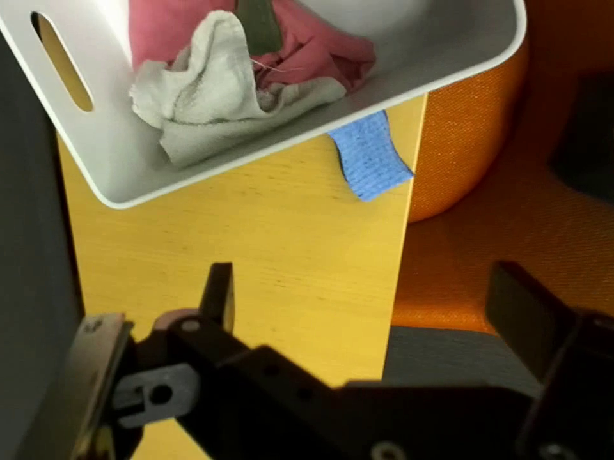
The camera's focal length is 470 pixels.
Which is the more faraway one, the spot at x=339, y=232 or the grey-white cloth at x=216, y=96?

The spot at x=339, y=232.

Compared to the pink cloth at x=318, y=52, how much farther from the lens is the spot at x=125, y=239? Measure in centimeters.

Approximately 18 centimetres.

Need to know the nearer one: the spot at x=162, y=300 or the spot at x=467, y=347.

The spot at x=162, y=300.

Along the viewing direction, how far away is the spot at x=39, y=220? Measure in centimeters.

Approximately 64 centimetres.

